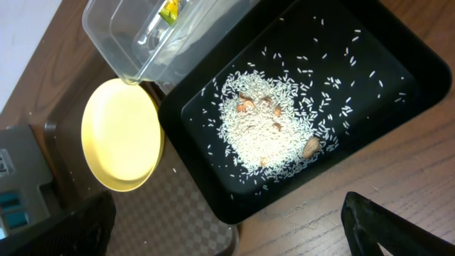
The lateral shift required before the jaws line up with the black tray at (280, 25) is sixty-six millimetres right.
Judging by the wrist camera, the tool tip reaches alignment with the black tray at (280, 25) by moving up.
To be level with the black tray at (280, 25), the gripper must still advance two hundred thirty-eight millimetres.
